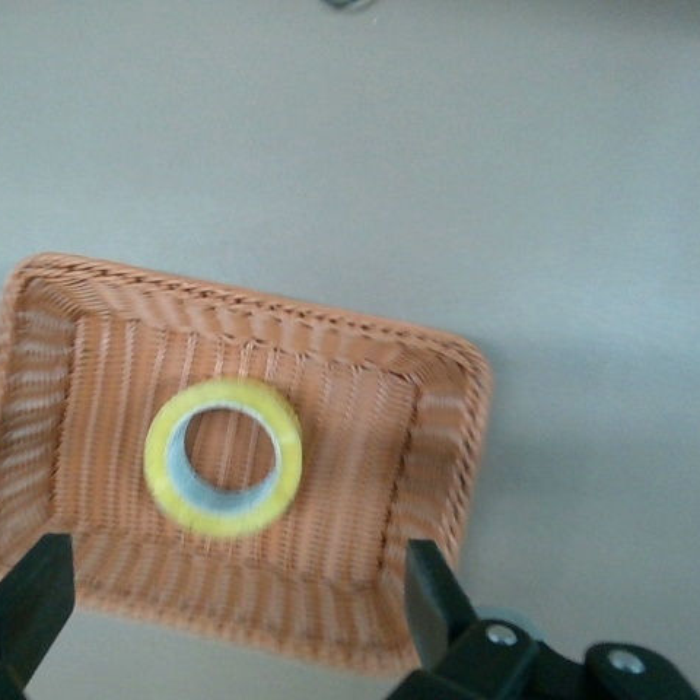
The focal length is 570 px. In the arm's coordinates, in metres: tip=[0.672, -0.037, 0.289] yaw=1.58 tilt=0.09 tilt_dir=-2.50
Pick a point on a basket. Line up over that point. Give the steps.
Basket: pixel (98, 341)
Where the gripper would land: (279, 438)
Error right in the picture ≈ -0.145 m
Error up in the picture ≈ 0.071 m
Picture right, in the arm's axes = (cos(yaw), sin(yaw)) = (cos(1.58), sin(1.58)) = (-0.009, 1.000)
Picture up, in the arm's axes = (-sin(yaw), cos(yaw)) = (-1.000, -0.009)
Move = error right × picture right + error up × picture up = -0.145 × (-0.009, 1.000) + 0.071 × (-1.000, -0.009) = (-0.070, -0.146) m
Target = tip + move = (0.672, -0.037) + (-0.070, -0.146) = (0.602, -0.183) m
Length of the move = √((-0.070)² + (-0.146)²) = 0.162 m
Lined up already (within 0.02 m)? 0.162 ≥ 0.02, so no
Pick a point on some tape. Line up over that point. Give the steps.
Tape: pixel (204, 509)
Where the gripper would land: (279, 438)
Error right in the picture ≈ -0.056 m
Error up in the picture ≈ -0.053 m
Picture right, in the arm's axes = (cos(yaw), sin(yaw)) = (cos(1.58), sin(1.58)) = (-0.009, 1.000)
Picture up, in the arm's axes = (-sin(yaw), cos(yaw)) = (-1.000, -0.009)
Move = error right × picture right + error up × picture up = -0.056 × (-0.009, 1.000) + (-0.053) × (-1.000, -0.009) = (0.054, -0.056) m
Target = tip + move = (0.672, -0.037) + (0.054, -0.056) = (0.726, -0.093) m
Length of the move = √(0.054² + (-0.056)²) = 0.078 m
Lined up already (within 0.02 m)? 0.078 ≥ 0.02, so no
